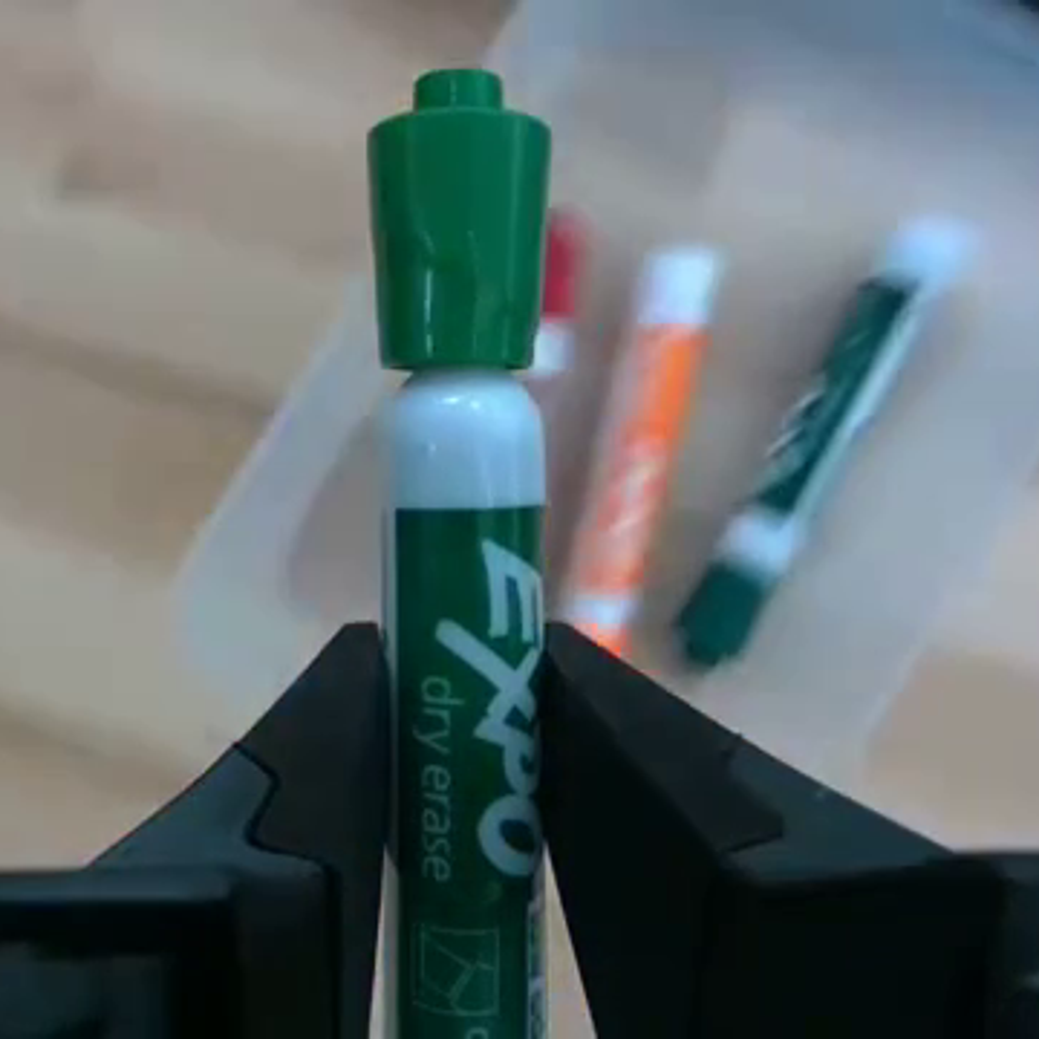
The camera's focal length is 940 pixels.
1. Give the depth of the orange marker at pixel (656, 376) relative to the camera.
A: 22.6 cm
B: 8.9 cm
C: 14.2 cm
A: 22.6 cm
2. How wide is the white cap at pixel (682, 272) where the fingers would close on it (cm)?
1.8 cm
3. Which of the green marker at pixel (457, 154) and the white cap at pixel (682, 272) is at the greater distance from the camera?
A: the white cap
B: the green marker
A: the white cap
